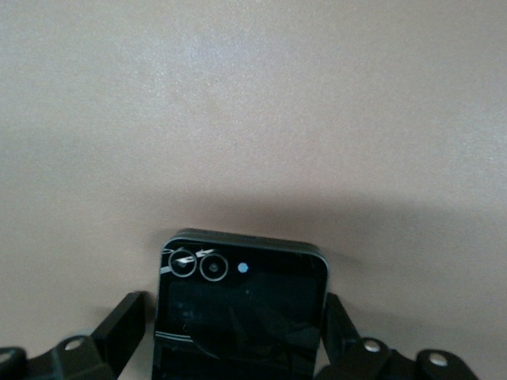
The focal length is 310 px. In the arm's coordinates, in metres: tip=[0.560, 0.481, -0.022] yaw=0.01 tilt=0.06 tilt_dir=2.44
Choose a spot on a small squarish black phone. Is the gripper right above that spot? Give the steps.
Small squarish black phone: pixel (242, 300)
Spot straight below the gripper: (235, 302)
Offset right in the picture ≈ 0.006 m
Offset up in the picture ≈ 0.015 m
Picture right, in the arm's axes = (cos(yaw), sin(yaw)) = (cos(0.01), sin(0.01)) = (1.000, 0.010)
Picture up, in the arm's axes = (-sin(yaw), cos(yaw)) = (-0.010, 1.000)
Move = offset right * picture right + offset up * picture up = 0.006 * (1.000, 0.010) + 0.015 * (-0.010, 1.000) = (0.006, 0.015) m
New position = tip + move = (0.560, 0.481) + (0.006, 0.015) = (0.566, 0.496) m
Distance to move = sqrt(0.006^2 + 0.015^2) = 0.016 m
Lined up (within 0.02 m)? 0.016 < 0.02, so yes
